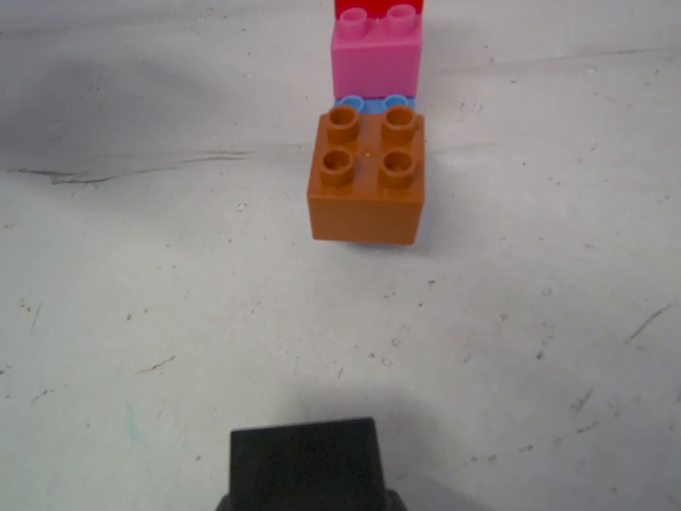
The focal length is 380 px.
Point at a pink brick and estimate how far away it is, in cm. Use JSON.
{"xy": [374, 46], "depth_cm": 13.0}
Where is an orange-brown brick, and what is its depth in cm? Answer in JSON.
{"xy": [367, 176], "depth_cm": 10.4}
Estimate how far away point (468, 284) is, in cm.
12.8
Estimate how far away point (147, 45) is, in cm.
22.2
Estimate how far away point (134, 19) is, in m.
0.24
